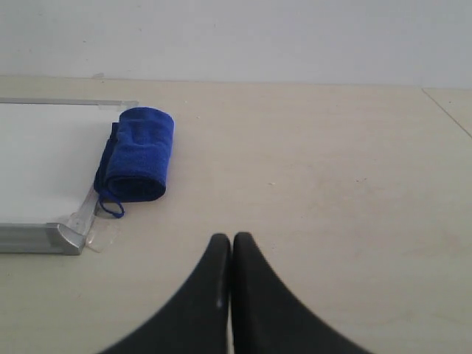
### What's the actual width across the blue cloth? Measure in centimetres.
Approximately 8.1 centimeters

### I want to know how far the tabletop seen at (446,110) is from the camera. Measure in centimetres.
Approximately 60.5 centimeters

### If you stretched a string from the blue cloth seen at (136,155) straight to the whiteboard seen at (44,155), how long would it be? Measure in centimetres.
Approximately 14.9 centimeters

